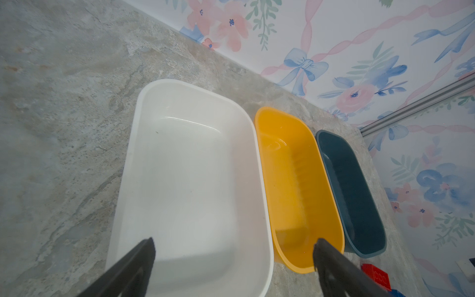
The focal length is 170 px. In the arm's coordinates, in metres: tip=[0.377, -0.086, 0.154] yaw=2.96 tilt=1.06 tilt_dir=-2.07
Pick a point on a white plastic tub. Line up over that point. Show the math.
White plastic tub: pixel (192, 194)
Where the gripper would land: (174, 251)
Error right in the picture: about 0.013 m
Error up in the picture: about 0.065 m
Picture right, in the arm's axes = (cos(yaw), sin(yaw)) = (cos(2.96), sin(2.96)) = (-0.984, 0.181)
Picture up, in the arm's axes = (-sin(yaw), cos(yaw)) = (-0.181, -0.984)
Move = error right * picture right + error up * picture up = 0.013 * (-0.984, 0.181) + 0.065 * (-0.181, -0.984) = (-0.025, -0.062) m
Target = tip + move = (0.377, -0.086) + (-0.025, -0.062) = (0.352, -0.148) m
Distance to move = sqrt((-0.025)^2 + (-0.062)^2) = 0.067 m
Already lined up (within 0.02 m)? 0.067 >= 0.02, so no
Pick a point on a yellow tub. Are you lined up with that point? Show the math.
Yellow tub: pixel (304, 217)
Where the gripper would land: (174, 251)
Error right in the picture: about 0.245 m
Error up in the picture: about 0.054 m
Picture right, in the arm's axes = (cos(yaw), sin(yaw)) = (cos(2.96), sin(2.96)) = (-0.984, 0.181)
Picture up, in the arm's axes = (-sin(yaw), cos(yaw)) = (-0.181, -0.984)
Move = error right * picture right + error up * picture up = 0.245 * (-0.984, 0.181) + 0.054 * (-0.181, -0.984) = (-0.251, -0.009) m
Target = tip + move = (0.377, -0.086) + (-0.251, -0.009) = (0.126, -0.095) m
Distance to move = sqrt((-0.251)^2 + (-0.009)^2) = 0.251 m
Lined up (within 0.02 m)? 0.251 >= 0.02, so no
